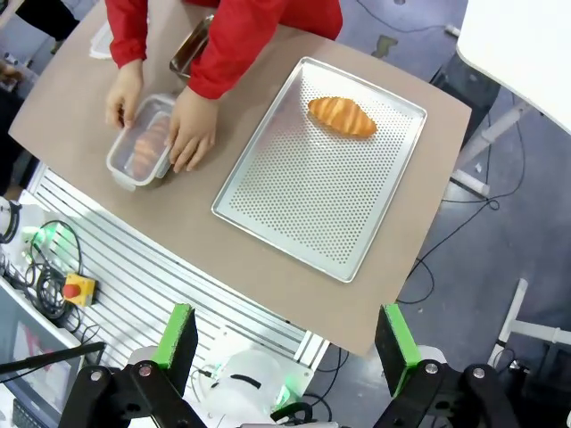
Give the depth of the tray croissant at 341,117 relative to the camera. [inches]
23.9 inches.
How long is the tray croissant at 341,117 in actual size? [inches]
5.3 inches.
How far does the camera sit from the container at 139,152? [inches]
25.1 inches.
